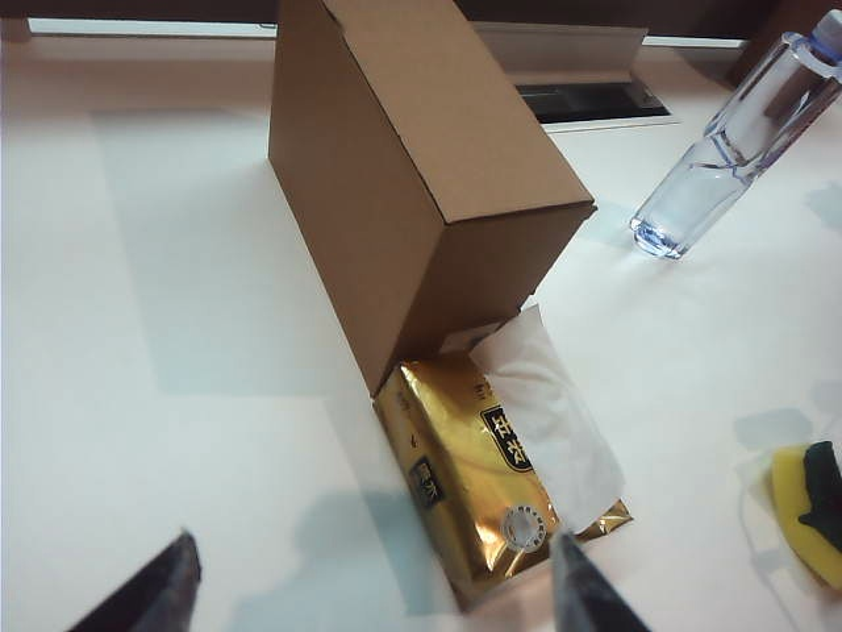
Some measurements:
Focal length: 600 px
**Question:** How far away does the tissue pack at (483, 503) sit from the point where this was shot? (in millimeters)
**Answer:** Around 321 mm

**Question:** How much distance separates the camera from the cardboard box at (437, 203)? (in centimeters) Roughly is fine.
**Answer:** Around 27 cm

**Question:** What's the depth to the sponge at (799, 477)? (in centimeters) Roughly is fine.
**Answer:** Around 44 cm

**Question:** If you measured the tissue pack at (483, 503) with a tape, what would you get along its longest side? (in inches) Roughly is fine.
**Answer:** Around 5 in

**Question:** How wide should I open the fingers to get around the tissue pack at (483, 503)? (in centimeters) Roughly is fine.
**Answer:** Around 7 cm

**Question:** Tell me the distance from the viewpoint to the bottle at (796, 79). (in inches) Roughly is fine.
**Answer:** Around 17 in

